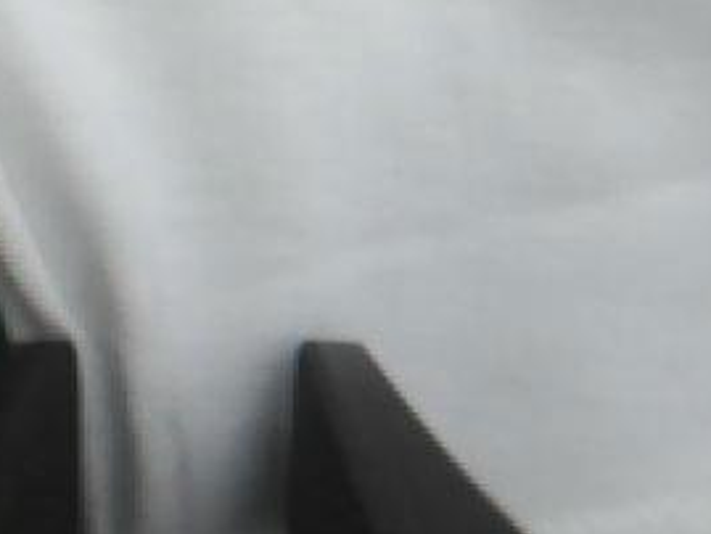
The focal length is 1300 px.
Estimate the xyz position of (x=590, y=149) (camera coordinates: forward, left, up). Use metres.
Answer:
(0.125, -0.022, 0.011)

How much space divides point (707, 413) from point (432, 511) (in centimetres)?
5.1

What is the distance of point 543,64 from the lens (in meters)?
0.121

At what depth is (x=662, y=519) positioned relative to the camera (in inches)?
5.25

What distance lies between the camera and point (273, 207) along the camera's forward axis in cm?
11.9

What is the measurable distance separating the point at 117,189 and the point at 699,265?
56 mm

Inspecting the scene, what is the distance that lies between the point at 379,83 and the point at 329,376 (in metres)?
0.028

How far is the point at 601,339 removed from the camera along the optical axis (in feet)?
0.425

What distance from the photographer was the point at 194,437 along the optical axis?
0.387 ft

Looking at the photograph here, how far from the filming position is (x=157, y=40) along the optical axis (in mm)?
113

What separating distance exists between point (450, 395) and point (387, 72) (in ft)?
0.101

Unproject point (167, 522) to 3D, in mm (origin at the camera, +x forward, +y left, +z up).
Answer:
(119, 17, -23)

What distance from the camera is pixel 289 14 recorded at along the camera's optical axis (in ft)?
0.378

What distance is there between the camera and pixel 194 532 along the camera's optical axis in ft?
0.396

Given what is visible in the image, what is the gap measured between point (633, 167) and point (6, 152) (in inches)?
2.29

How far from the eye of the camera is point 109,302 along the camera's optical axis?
115 millimetres

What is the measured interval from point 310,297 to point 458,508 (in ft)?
0.114

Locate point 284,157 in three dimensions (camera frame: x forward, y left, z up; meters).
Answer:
(0.118, 0.006, 0.010)
